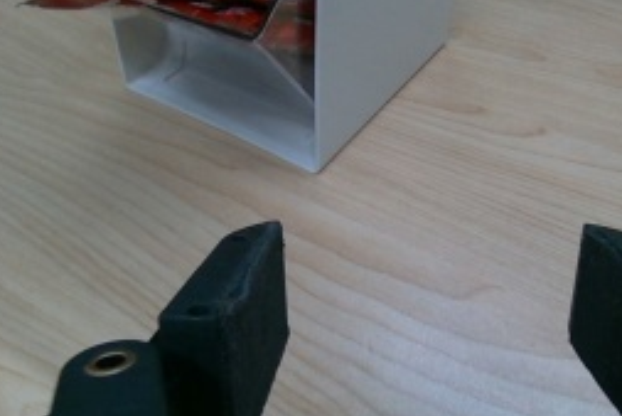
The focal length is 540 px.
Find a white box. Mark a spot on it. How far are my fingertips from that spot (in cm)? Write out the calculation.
Where the fingertips would meet: at (426, 284), depth ≈ 11.2 cm
White box: at (269, 94), depth ≈ 28.8 cm
Forward = object depth − fingertip depth = 28.8 − 11.2 = 17.6 cm
Right of the fingertips ≈ -7.1 cm
Down from the fingertips ≈ -8.9 cm
Total distance = √(forward² + right² + down²) = √(17.6² + (-7.1)² + (-8.9)²) = 21.0 cm
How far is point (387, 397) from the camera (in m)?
0.185
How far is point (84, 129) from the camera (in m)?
0.281
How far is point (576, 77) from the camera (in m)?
0.289
